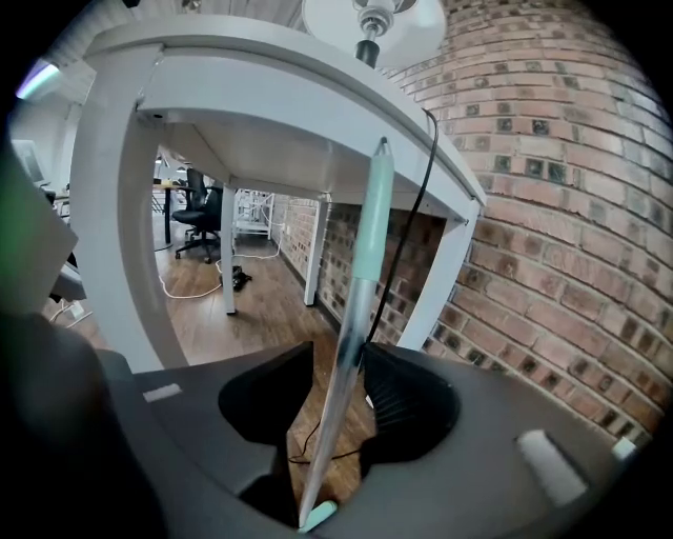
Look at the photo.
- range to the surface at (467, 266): 0.35 m
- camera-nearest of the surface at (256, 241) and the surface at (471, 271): The surface at (471, 271)
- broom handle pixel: (358, 304)
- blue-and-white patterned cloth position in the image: No blue-and-white patterned cloth in view
